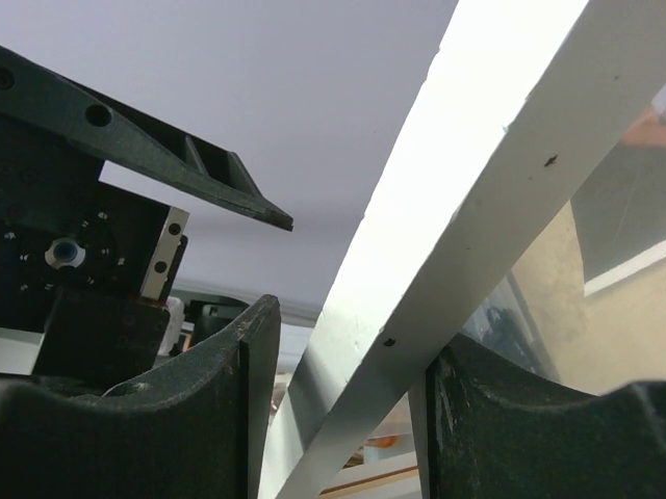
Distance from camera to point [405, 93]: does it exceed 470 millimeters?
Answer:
yes
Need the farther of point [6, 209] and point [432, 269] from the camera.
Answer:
point [6, 209]
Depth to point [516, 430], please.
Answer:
~51 millimeters
